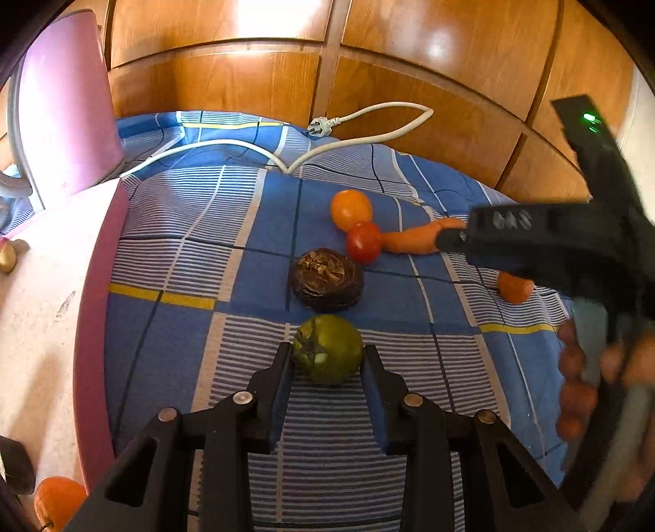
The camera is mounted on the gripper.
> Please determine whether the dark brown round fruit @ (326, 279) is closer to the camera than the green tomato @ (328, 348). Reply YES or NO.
NO
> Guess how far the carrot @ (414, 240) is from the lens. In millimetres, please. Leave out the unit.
191
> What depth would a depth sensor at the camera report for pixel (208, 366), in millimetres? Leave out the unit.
108
